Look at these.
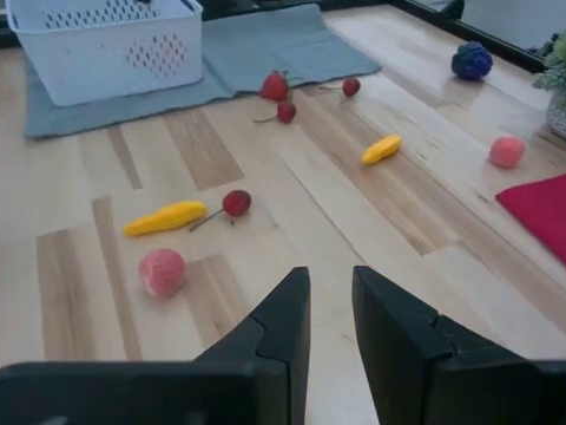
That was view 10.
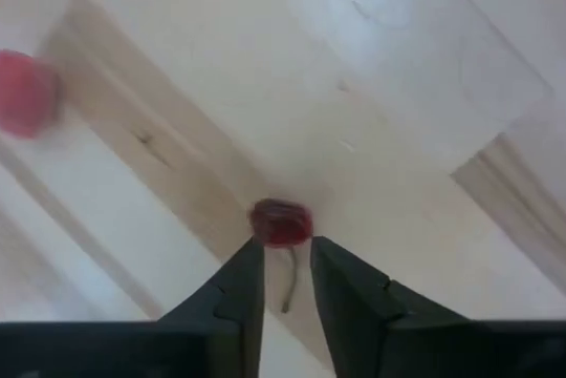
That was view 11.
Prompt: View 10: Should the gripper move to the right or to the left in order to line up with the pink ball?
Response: left

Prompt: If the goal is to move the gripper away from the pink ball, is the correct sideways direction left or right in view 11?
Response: right

